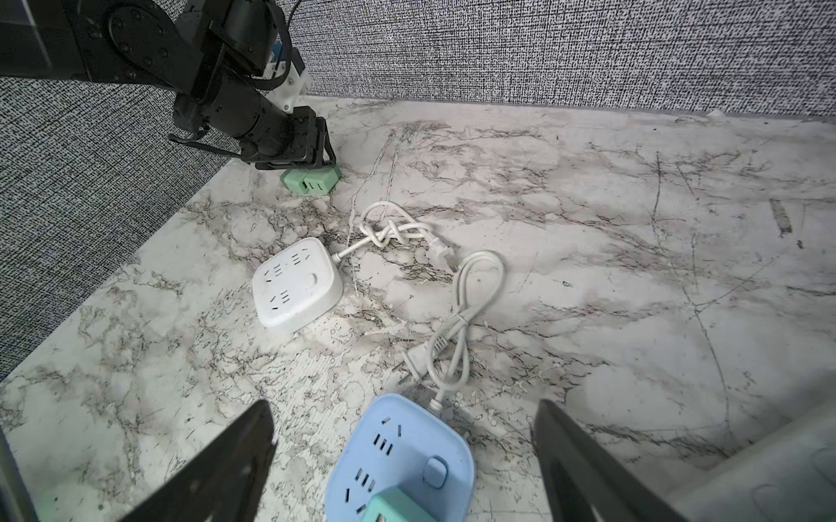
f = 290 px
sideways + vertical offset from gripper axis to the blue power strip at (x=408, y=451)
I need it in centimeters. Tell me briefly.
Slide 0.1 cm to the left and 14.0 cm down.
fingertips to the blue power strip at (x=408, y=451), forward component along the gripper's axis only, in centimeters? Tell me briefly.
Roughly 7.5 cm.
